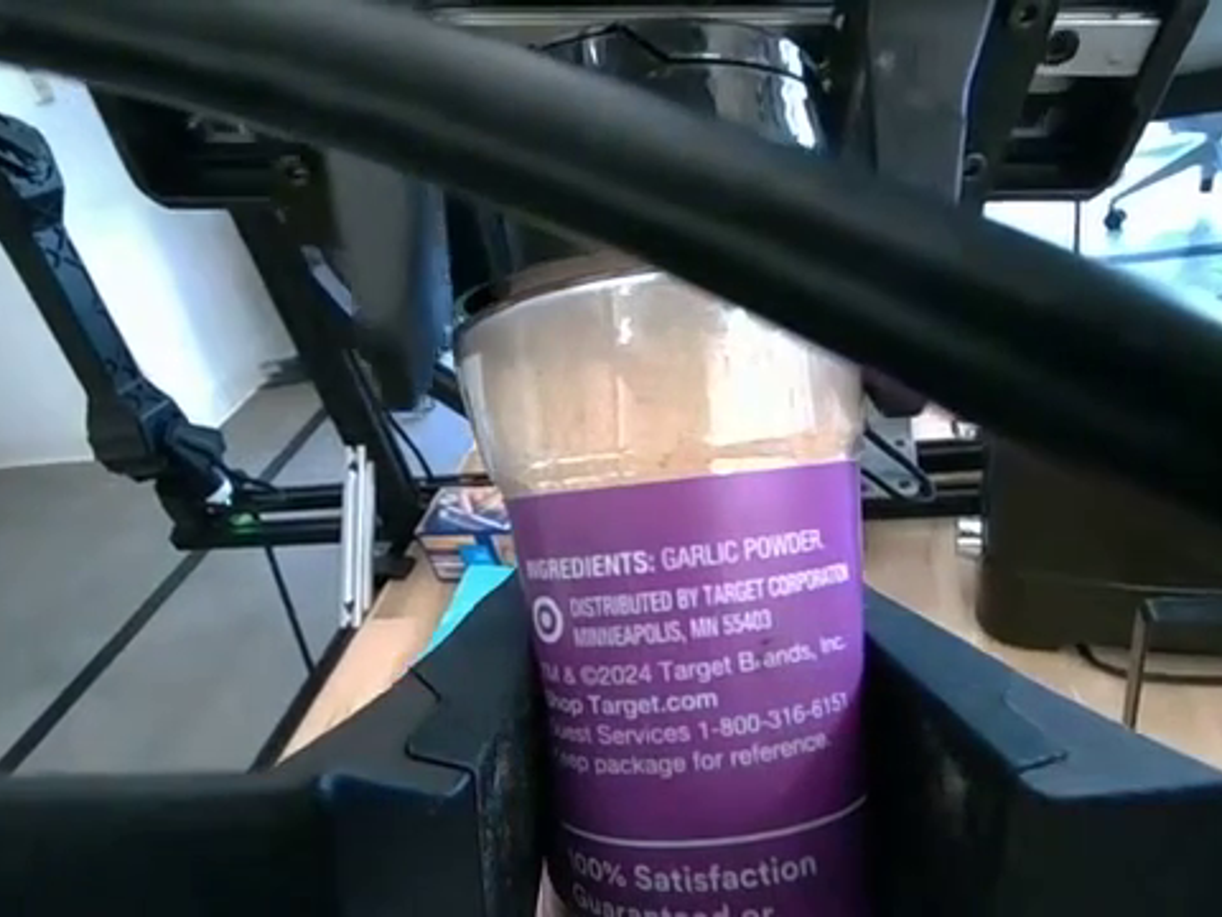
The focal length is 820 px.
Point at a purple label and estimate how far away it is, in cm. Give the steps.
Location: (688, 510)
Endpoints: (550, 719), (862, 686)
Size in the image = sqrt((862 - 550)**2 + (719 - 686)**2) = 314 px
True size ~ 2.9 cm
Distance from the camera = focal length * true size / size in the image = 820 * 2.9 / 314 = 7.6 cm
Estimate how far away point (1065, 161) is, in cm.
15.9
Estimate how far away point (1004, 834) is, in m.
0.059
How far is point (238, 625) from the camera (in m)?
2.023
